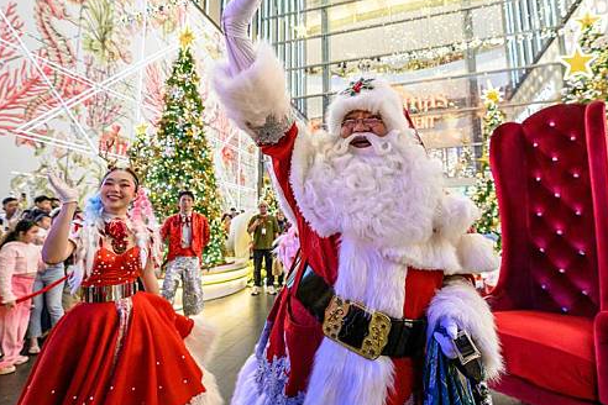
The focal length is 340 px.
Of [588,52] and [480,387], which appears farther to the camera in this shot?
[588,52]

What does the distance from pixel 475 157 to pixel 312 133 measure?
1267 centimetres

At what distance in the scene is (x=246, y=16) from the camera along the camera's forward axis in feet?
3.76

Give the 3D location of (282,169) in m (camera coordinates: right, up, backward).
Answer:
(-0.08, 0.12, -1.25)

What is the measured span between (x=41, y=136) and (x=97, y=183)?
1.29 m

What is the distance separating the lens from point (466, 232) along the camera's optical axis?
1325 millimetres

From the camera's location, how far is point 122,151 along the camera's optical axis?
721cm

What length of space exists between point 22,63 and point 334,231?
6.71 m

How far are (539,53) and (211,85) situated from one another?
14.5m

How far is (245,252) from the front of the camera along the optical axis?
30.2 ft

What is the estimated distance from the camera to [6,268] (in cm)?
302

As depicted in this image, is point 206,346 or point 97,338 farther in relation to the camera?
point 206,346

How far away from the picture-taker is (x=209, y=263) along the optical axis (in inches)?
244

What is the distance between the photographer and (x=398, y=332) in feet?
3.55

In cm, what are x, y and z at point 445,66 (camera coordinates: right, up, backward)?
(539, 519, -1287)

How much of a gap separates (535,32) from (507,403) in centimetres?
1236

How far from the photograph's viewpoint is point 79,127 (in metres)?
6.33

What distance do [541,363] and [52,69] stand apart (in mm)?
7640

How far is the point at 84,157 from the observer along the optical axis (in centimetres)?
639

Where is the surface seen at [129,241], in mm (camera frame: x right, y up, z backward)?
(-897, -200, -1743)

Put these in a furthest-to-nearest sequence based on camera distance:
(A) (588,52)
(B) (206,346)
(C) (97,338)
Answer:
(A) (588,52) > (B) (206,346) > (C) (97,338)

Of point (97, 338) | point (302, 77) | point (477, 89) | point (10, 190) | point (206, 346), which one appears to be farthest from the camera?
point (302, 77)
